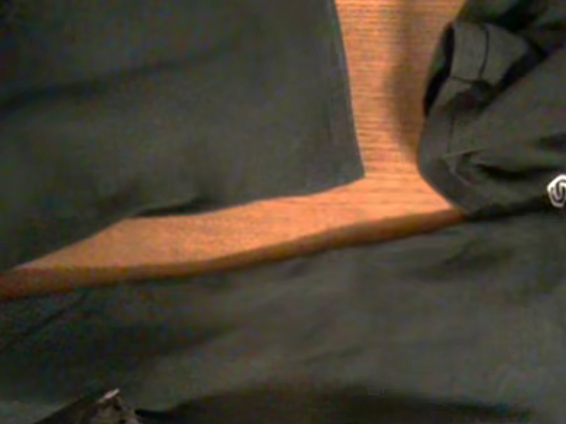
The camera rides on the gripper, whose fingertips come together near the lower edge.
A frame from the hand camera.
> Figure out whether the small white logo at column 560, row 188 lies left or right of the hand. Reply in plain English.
In the photo, the small white logo at column 560, row 188 is found to the right of the gripper.
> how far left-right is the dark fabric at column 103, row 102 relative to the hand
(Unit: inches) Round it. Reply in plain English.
The side offset from the fingertips to the dark fabric at column 103, row 102 works out to 6 in to the left.
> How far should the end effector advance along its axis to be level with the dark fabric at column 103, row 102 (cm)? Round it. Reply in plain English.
The gripper's remaining advance to be level with the dark fabric at column 103, row 102 is 20 cm.
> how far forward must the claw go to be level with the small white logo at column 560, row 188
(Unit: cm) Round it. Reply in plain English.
The axial distance from the jaws to the small white logo at column 560, row 188 is 16 cm.
